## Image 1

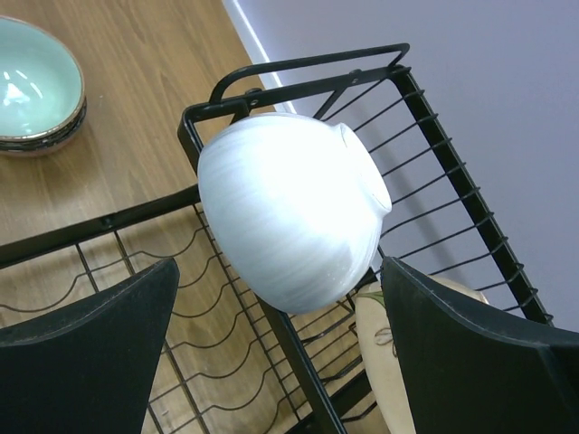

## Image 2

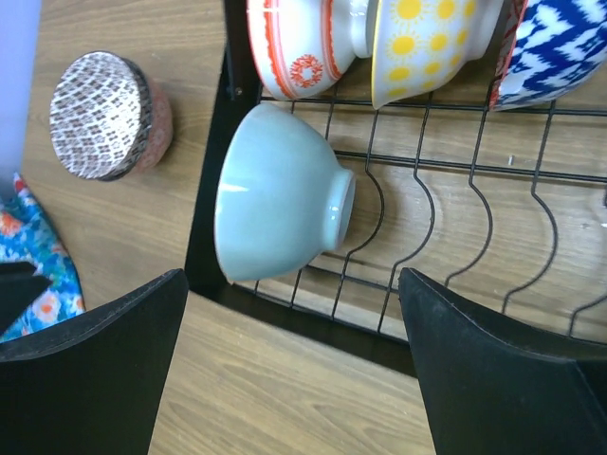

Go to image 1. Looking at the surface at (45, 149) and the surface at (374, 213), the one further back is the surface at (45, 149).
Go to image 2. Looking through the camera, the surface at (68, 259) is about 47.2 centimeters away.
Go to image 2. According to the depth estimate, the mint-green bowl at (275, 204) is 20.2 centimeters from the camera.
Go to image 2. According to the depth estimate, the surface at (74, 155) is 34.6 centimeters from the camera.
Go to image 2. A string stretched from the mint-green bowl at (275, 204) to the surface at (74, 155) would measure 25.4 centimeters.
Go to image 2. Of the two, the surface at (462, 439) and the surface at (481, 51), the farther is the surface at (481, 51).
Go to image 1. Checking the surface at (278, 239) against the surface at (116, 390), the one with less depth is the surface at (116, 390).
